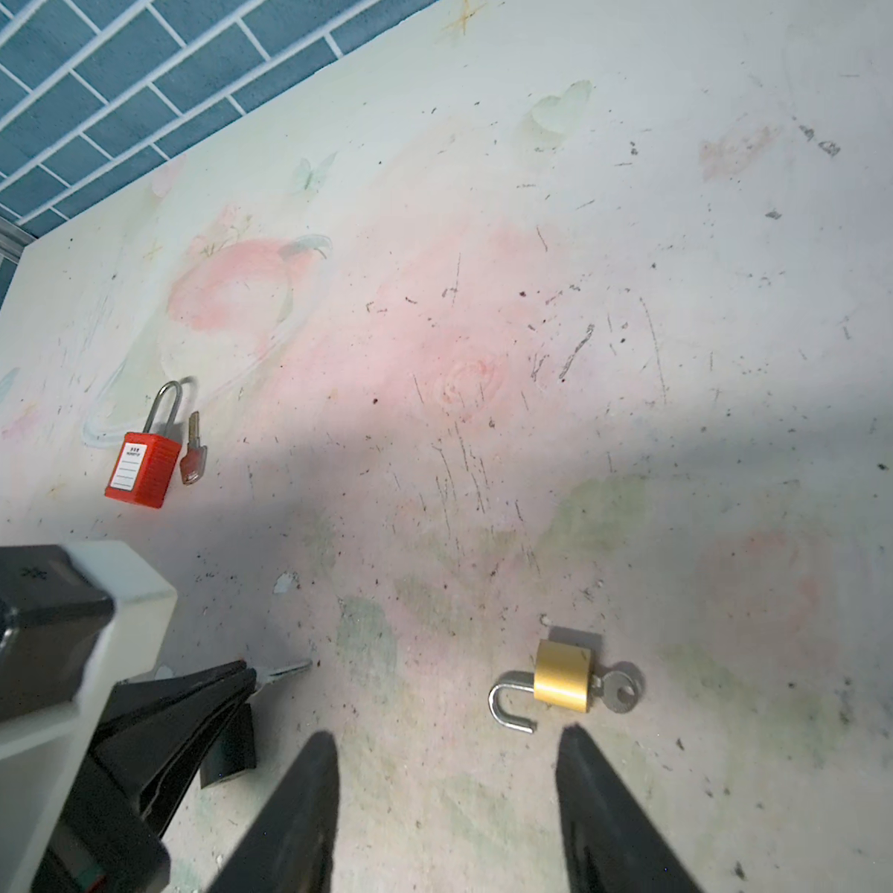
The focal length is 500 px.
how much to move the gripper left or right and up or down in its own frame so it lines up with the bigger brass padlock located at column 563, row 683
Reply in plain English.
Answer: Shift 4.7 cm right and 6.0 cm down.
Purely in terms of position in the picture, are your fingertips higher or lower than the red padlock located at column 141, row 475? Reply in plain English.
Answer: The fingertips are lower in the picture.
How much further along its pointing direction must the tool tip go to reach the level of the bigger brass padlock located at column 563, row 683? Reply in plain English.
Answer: Around 6.8 cm to go.
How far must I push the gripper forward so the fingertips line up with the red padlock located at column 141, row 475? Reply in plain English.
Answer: Still 23.9 cm.
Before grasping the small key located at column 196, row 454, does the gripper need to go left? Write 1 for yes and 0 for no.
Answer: 1
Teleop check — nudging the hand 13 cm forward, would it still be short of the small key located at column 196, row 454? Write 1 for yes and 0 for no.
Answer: 1
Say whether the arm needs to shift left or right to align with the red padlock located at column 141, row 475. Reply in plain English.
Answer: Going by the photo, left.
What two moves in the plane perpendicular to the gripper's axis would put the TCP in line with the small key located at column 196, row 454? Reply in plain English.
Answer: The in-plane displacement from the gripper axis to the small key located at column 196, row 454 amounts to 16.2 cm left and 6.0 cm down.
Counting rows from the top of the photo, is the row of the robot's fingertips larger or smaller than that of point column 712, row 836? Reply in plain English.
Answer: The row number is smaller for the robot's fingertips.
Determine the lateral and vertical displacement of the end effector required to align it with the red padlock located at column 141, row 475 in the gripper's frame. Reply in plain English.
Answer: Move the gripper 19.6 cm left and 6.9 cm down.
